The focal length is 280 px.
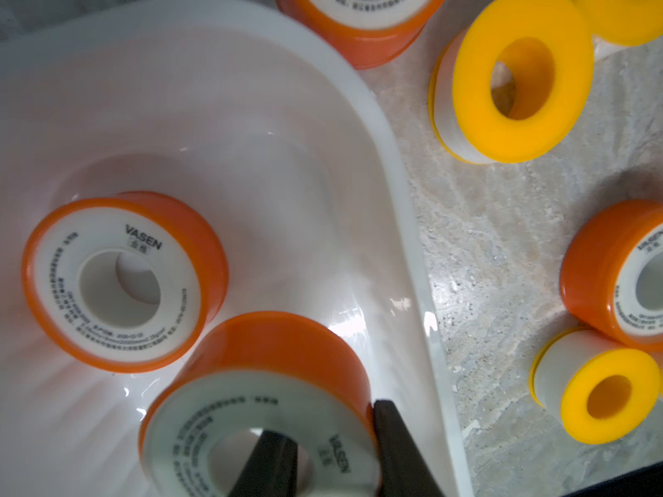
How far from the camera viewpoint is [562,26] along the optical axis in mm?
107

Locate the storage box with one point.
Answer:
[200,107]

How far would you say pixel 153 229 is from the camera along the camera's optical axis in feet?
0.362

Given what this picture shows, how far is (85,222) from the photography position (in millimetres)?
107

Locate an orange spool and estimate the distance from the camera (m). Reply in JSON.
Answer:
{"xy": [277, 358], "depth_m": 0.072}

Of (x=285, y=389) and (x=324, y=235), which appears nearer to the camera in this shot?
(x=285, y=389)

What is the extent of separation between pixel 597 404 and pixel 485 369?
0.064m

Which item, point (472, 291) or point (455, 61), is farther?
point (472, 291)

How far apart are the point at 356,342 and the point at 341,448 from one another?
0.278 feet

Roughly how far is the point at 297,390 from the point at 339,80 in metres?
0.076

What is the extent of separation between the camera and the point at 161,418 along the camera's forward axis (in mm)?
71

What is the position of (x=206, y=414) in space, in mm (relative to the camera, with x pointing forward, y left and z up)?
(70, 31, -39)

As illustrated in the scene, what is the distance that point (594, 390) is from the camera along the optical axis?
0.160 metres

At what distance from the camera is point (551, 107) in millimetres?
114

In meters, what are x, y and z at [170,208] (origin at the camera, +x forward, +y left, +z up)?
(0.119, 0.068, 0.016)

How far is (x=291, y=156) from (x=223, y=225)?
0.045m

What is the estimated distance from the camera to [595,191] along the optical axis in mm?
147

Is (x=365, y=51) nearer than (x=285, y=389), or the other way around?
(x=285, y=389)

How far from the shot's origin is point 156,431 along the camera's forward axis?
7.2 centimetres
